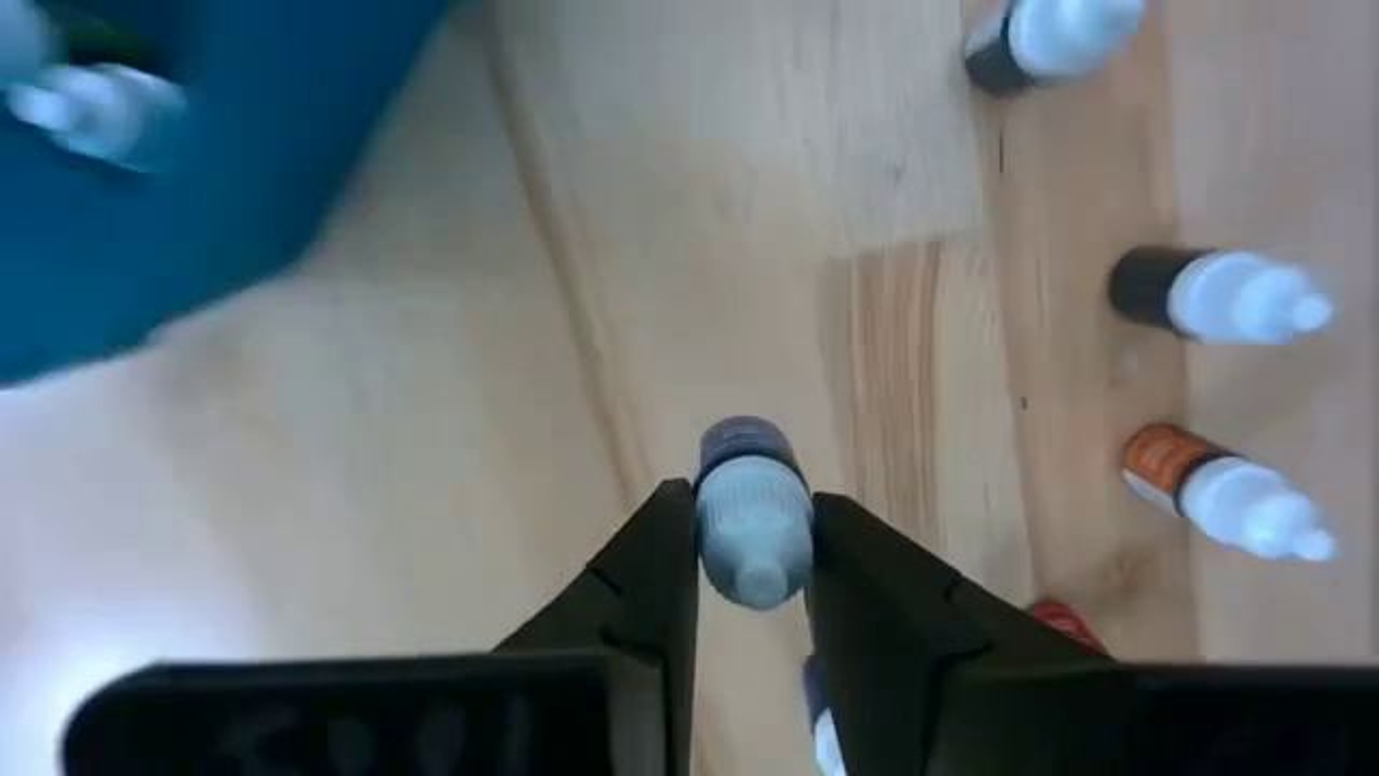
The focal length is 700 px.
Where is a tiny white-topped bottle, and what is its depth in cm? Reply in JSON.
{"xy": [108, 108], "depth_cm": 11.8}
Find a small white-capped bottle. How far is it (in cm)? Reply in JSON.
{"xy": [1209, 486], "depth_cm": 14.5}
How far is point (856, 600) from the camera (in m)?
0.083
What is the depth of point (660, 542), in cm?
8.2
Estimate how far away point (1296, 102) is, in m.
0.153
